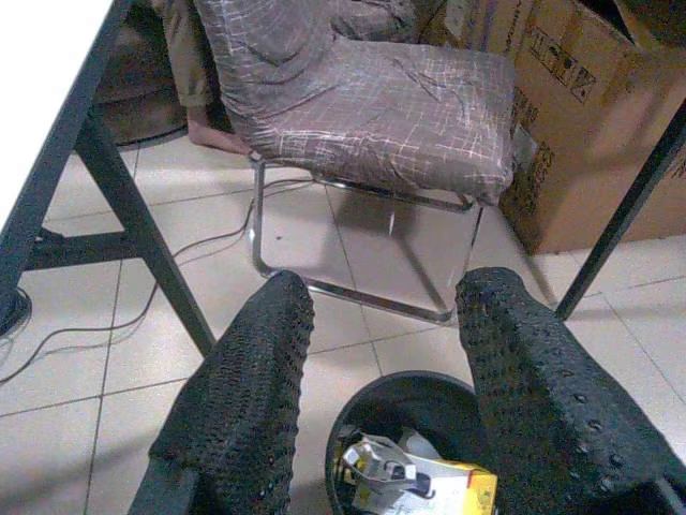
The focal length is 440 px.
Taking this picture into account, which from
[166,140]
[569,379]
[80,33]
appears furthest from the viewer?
[166,140]

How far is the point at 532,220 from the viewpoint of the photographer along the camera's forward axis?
1007 mm

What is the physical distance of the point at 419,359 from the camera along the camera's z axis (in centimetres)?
88.4

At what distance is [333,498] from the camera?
19.98 inches

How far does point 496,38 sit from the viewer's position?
1048 millimetres

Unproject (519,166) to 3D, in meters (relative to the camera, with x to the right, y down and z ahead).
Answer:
(0.400, -0.214, 1.023)

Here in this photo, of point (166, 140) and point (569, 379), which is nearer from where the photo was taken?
point (569, 379)

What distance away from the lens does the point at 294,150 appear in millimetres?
697

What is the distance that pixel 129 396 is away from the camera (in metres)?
0.832

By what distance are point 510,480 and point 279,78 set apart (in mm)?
747

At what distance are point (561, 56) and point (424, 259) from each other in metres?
0.494

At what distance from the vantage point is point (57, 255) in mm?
442

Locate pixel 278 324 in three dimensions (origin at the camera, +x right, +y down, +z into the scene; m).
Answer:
(-0.012, 0.011, 0.075)

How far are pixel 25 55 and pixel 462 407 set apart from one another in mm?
602

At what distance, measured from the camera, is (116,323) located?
926 millimetres

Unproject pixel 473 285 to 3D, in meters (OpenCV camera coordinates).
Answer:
(0.026, 0.006, 0.092)

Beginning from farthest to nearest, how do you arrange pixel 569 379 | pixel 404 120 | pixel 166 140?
pixel 166 140 → pixel 404 120 → pixel 569 379

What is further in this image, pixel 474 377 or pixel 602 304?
pixel 602 304

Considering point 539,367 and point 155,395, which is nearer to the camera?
point 539,367

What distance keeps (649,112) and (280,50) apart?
639 millimetres

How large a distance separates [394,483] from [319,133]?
0.508 m

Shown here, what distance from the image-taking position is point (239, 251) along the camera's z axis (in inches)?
41.22

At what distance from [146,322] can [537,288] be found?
2.821ft
